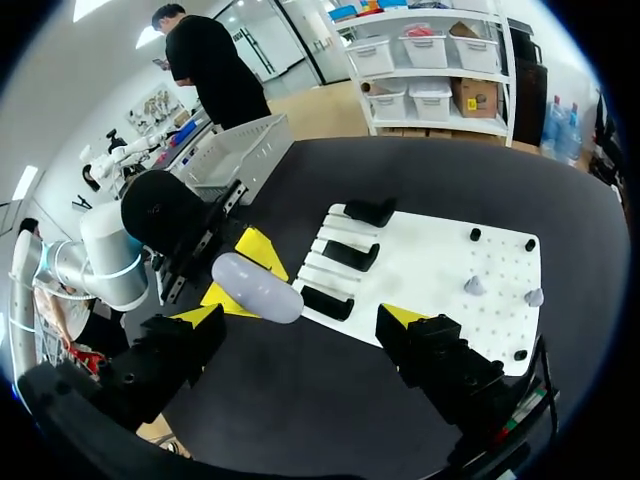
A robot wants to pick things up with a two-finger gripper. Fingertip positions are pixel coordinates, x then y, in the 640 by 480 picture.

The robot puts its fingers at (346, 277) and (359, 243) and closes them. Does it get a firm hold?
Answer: Yes

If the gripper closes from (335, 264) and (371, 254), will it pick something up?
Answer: No

